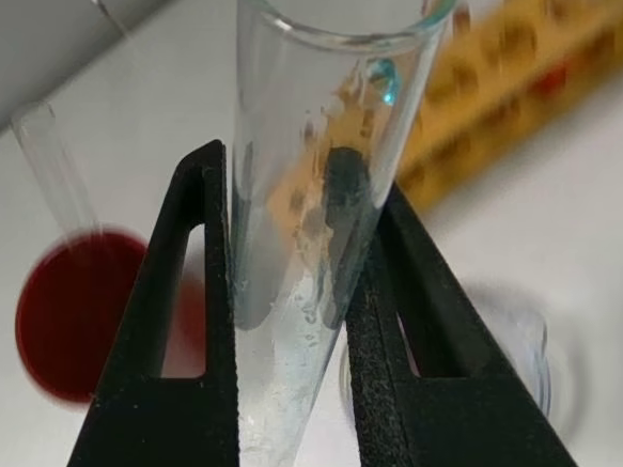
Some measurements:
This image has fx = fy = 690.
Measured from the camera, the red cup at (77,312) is 0.355 meters away.
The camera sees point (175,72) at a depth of 0.438 meters.
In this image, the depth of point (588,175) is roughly 0.368 meters.
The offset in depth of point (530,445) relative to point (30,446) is -0.321 meters.
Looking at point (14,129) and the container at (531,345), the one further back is point (14,129).
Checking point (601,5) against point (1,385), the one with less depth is point (601,5).
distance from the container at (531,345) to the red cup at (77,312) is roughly 0.229 meters
